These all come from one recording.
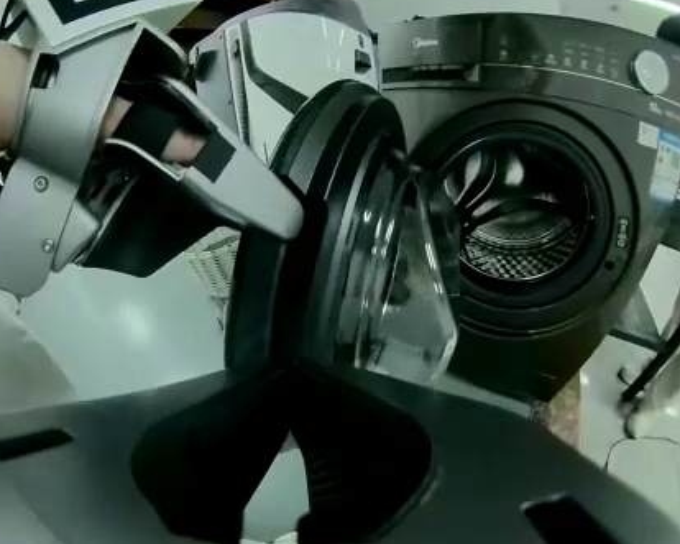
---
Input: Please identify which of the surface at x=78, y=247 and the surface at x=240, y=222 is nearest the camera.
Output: the surface at x=78, y=247
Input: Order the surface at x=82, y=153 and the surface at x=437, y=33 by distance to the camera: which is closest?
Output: the surface at x=82, y=153
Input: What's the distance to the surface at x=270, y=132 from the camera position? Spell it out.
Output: twenty-eight inches
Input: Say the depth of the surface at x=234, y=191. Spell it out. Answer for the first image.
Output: four inches
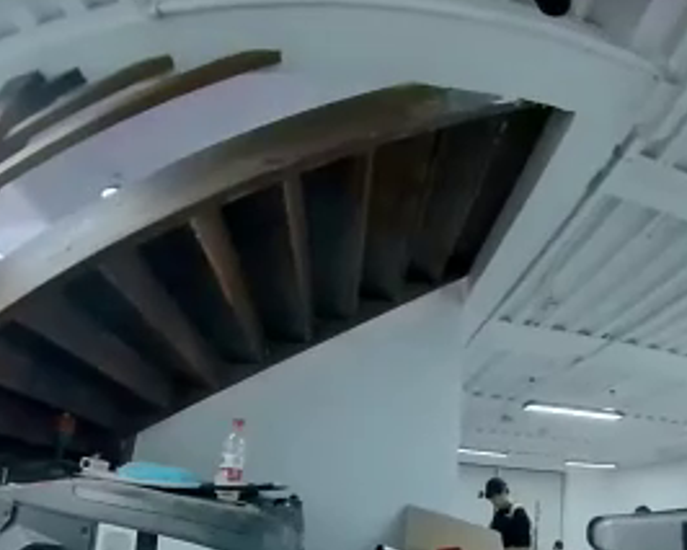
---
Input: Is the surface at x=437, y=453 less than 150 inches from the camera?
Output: yes
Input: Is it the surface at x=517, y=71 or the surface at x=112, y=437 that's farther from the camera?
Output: the surface at x=112, y=437
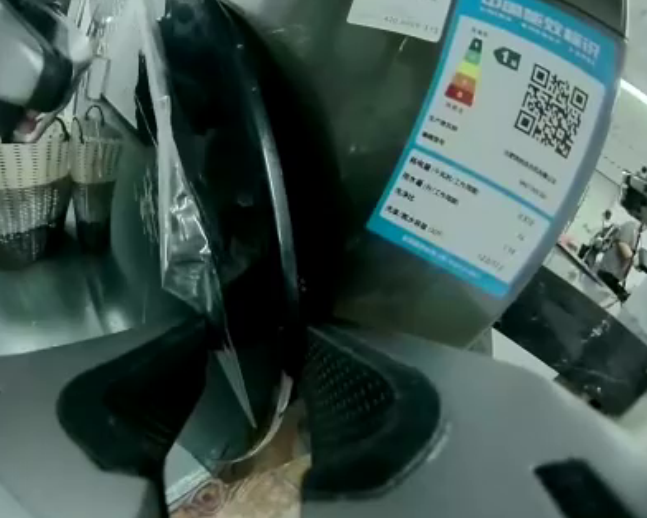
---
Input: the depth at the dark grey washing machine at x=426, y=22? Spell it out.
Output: three inches
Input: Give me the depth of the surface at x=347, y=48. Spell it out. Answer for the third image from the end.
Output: twenty-four inches
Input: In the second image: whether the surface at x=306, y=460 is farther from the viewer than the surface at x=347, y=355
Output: no
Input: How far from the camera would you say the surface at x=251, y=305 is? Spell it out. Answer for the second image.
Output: sixty-eight inches
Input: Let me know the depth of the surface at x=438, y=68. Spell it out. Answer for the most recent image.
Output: three inches
